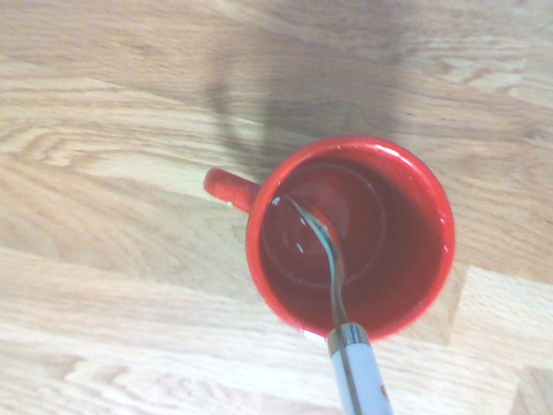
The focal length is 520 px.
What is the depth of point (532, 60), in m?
0.292
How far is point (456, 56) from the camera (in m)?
0.289
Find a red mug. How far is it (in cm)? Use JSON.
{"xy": [384, 202], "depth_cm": 27.2}
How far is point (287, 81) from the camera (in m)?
0.284
